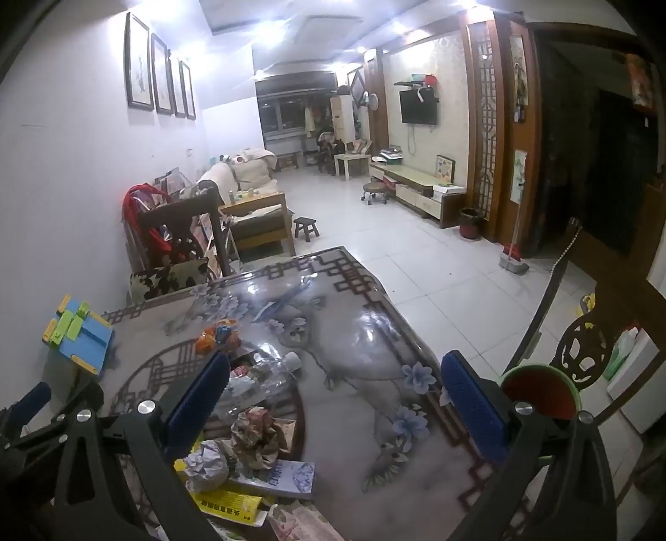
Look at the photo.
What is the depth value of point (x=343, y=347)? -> About 19 in from the camera.
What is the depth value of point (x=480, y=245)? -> About 88 in from the camera.
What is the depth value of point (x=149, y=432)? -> About 2 in from the camera.
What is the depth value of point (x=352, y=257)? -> About 29 in from the camera.
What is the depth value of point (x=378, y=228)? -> About 107 in from the camera.
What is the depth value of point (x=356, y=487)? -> About 10 in from the camera.
